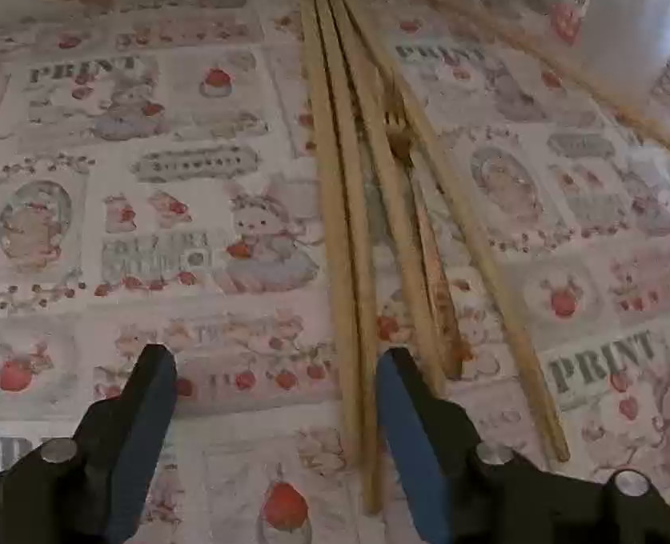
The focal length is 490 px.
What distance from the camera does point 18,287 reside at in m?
0.130

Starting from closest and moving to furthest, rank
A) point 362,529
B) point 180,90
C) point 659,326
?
point 362,529, point 659,326, point 180,90

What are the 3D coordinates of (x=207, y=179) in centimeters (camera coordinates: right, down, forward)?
(-4.3, -3.2, 16.2)

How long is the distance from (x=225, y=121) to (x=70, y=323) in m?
0.096

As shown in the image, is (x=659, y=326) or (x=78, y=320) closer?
(x=78, y=320)

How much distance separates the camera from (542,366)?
0.478 feet

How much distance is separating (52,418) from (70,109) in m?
0.126

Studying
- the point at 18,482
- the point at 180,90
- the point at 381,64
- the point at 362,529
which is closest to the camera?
the point at 18,482

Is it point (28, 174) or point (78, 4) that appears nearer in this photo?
point (28, 174)

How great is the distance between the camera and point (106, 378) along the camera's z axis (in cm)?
12.2

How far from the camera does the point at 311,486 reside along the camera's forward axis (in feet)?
0.386

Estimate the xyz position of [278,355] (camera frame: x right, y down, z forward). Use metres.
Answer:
(-0.015, 0.023, 0.135)

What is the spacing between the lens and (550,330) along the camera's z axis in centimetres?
15.3

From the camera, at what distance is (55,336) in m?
0.125

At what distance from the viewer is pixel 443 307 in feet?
0.496

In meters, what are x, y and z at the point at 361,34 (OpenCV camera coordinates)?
(0.016, -0.116, 0.222)

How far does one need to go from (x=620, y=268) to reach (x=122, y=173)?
19.2cm

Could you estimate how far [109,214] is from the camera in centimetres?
14.9

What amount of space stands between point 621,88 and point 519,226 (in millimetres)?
147

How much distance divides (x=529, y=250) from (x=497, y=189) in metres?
0.029

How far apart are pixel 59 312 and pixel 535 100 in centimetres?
22.6

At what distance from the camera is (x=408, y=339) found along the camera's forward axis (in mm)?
144

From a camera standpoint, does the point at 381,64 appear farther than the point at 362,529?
Yes
